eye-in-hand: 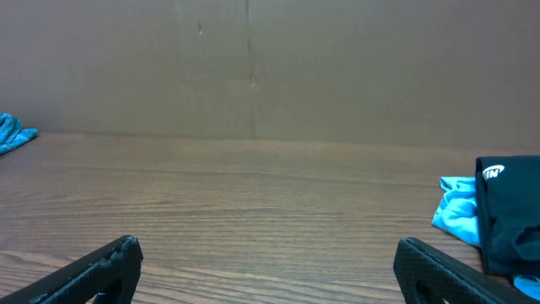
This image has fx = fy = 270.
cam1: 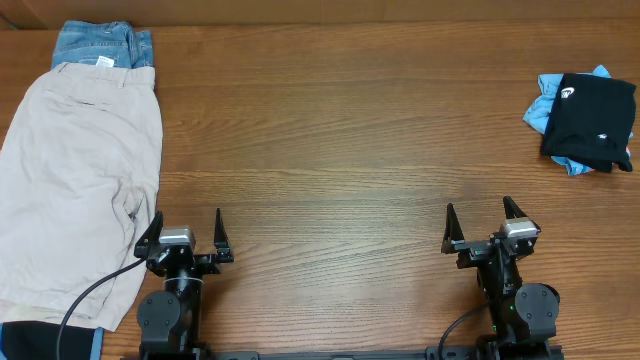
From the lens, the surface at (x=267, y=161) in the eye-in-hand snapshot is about 55.0cm away.
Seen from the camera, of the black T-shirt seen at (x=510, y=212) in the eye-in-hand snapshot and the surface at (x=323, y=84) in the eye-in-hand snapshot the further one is the surface at (x=323, y=84) in the eye-in-hand snapshot.
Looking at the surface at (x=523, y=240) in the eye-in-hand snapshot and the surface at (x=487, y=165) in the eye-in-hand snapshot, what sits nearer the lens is the surface at (x=523, y=240) in the eye-in-hand snapshot.
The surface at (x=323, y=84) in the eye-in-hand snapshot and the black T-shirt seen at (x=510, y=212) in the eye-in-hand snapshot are 37.6cm apart.
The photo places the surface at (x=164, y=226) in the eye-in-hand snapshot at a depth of 38.3cm.
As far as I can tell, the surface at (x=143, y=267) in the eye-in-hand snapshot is 32.0cm from the camera.
